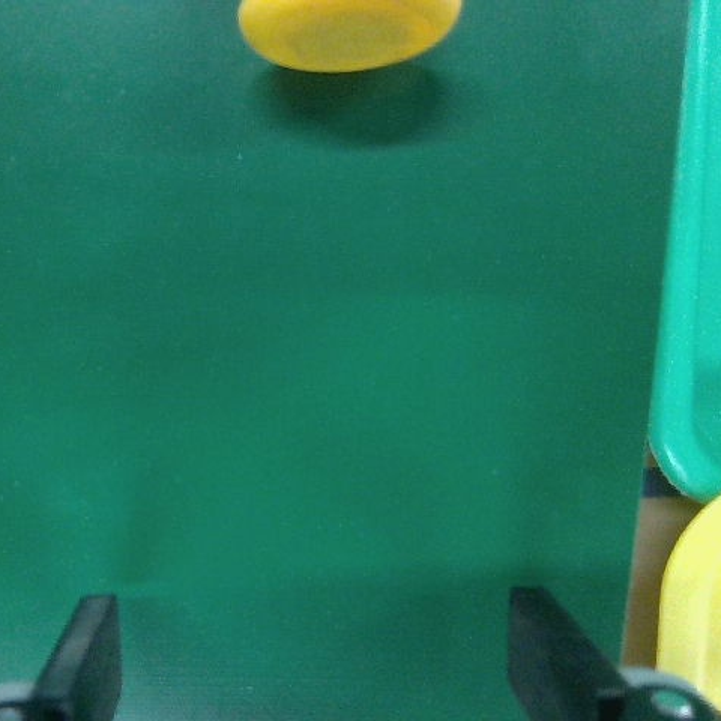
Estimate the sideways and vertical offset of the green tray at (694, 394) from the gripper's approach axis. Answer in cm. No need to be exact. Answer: Right 12 cm and up 4 cm
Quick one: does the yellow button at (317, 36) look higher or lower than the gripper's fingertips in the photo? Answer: Higher
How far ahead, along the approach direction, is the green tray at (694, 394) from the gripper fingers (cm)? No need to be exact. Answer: Roughly 6 cm
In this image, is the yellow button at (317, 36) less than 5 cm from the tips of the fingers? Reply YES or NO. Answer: NO
